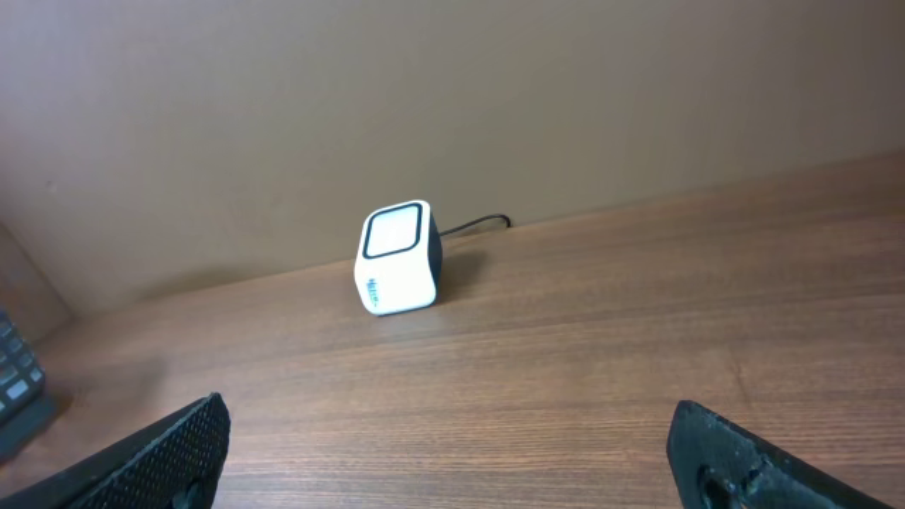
Which way should the end effector shift to line up with the white barcode scanner at (400, 249), left or right?

Left.

What's the depth of the white barcode scanner at (400, 249) in this frame?

About 0.514 meters.

